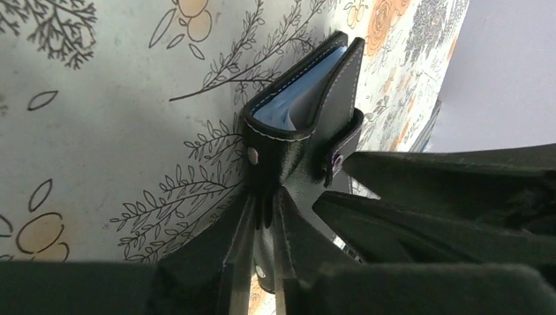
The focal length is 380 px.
(1) I want to know how far the surface at x=89, y=191 is from the camera.
A) 19.4 cm
B) 12.7 cm
C) 8.3 cm
Solution: C
(2) Can you tell how far the surface at x=492, y=156 is from the camera?
A) 8.4 cm
B) 14.0 cm
Solution: B
(3) What's nearer the camera in this picture, the surface at x=497, y=127 or the surface at x=503, y=240?
A) the surface at x=503, y=240
B) the surface at x=497, y=127
Solution: A
